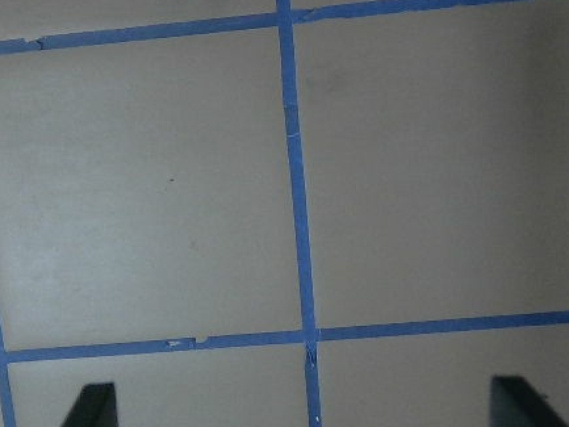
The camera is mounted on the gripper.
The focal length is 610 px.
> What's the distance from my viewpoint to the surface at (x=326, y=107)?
~0.442m
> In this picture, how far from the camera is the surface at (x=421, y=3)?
~0.426m
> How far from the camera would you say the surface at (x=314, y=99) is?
~0.441m
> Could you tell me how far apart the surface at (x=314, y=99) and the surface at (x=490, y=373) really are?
~0.254m
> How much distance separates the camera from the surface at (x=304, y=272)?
~0.471m
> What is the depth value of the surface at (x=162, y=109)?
~0.441m
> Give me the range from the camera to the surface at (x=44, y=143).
~0.445m
